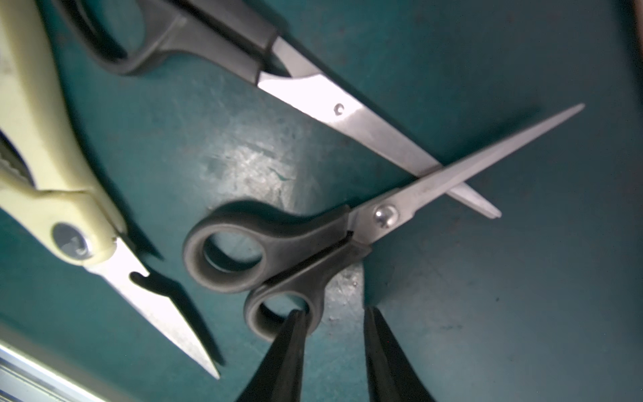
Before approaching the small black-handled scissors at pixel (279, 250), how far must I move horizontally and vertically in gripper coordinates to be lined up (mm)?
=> Left 18mm / up 33mm.
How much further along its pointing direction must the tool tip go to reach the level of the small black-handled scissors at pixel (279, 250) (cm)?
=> 0.6cm.
